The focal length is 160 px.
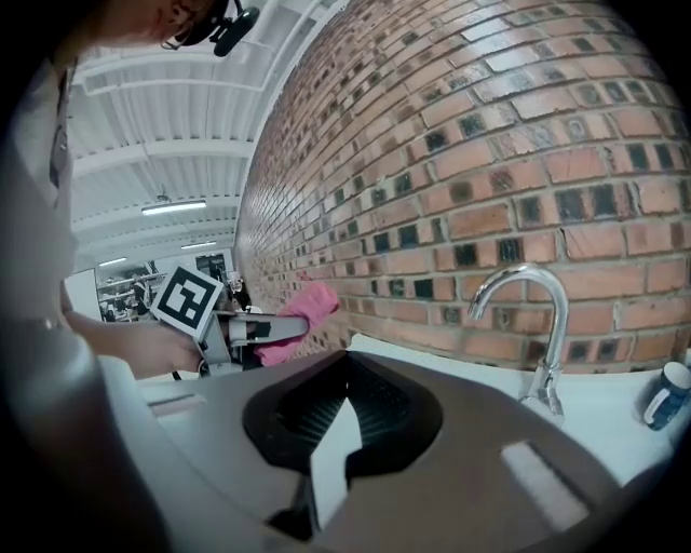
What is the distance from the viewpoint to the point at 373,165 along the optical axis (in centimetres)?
38.2

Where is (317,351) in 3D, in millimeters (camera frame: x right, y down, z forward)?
(-167, 449, 875)

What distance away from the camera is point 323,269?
658 mm

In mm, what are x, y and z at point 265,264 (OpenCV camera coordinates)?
(-796, -91, 1482)

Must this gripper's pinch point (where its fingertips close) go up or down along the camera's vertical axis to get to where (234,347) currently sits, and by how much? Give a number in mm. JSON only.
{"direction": "down", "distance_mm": 40}

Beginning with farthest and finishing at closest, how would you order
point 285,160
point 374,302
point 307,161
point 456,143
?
point 285,160, point 307,161, point 374,302, point 456,143

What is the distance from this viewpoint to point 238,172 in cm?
230.1

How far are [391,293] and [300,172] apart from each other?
2.209 feet

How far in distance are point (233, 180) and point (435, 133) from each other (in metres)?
3.55

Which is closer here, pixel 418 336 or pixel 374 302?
pixel 418 336

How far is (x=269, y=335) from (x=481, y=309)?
0.942 ft

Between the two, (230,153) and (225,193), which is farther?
(225,193)

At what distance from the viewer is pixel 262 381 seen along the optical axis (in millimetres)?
63

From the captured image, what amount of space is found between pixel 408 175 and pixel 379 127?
0.562 feet

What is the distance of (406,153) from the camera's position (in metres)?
0.31

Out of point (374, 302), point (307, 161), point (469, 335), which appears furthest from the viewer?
point (307, 161)

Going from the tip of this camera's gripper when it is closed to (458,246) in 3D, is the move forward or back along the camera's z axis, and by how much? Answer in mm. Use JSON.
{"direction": "forward", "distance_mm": 168}

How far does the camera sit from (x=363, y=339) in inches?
20.47

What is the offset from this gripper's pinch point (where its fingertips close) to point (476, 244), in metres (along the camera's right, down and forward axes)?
(0.242, -0.105, 0.141)

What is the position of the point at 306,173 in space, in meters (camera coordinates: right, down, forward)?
(-0.181, -0.442, 0.641)

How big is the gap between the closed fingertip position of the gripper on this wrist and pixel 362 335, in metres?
0.46

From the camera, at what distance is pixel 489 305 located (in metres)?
0.24

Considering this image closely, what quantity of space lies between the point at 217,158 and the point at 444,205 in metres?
3.13

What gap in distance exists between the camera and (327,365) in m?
0.09

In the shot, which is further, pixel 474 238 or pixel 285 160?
pixel 285 160

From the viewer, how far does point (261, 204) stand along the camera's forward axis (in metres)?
1.28

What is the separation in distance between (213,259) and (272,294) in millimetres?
3951
